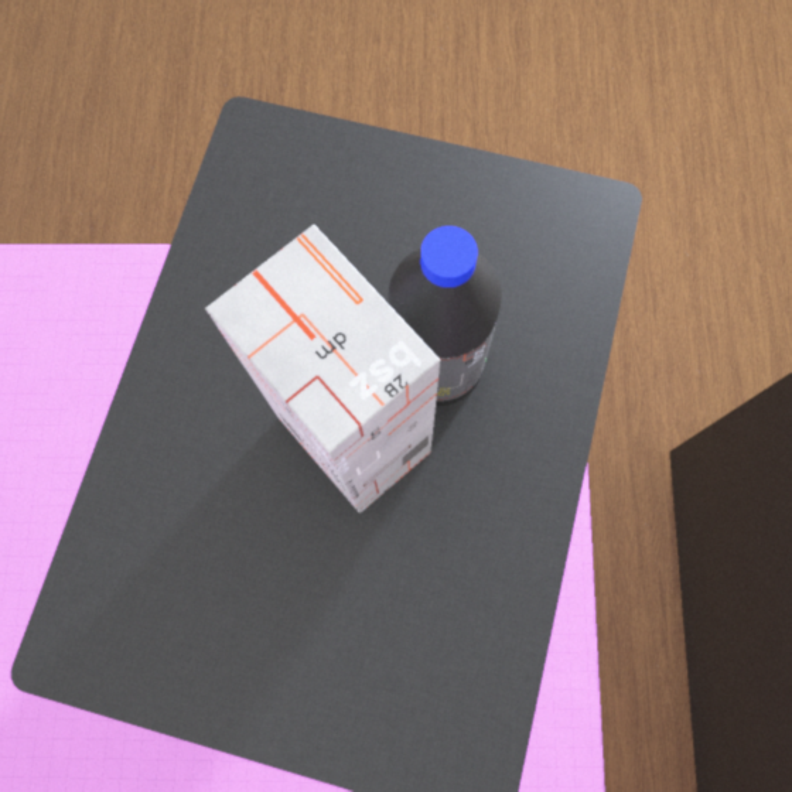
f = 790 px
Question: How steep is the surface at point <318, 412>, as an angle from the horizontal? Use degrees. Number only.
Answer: 0

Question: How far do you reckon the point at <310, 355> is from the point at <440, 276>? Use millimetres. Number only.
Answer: 88

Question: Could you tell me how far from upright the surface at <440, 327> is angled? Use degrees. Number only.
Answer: 29

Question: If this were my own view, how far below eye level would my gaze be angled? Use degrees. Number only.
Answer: 74

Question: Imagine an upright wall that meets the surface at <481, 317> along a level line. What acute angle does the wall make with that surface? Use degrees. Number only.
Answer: 29

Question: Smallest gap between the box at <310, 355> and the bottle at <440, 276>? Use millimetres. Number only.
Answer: 17

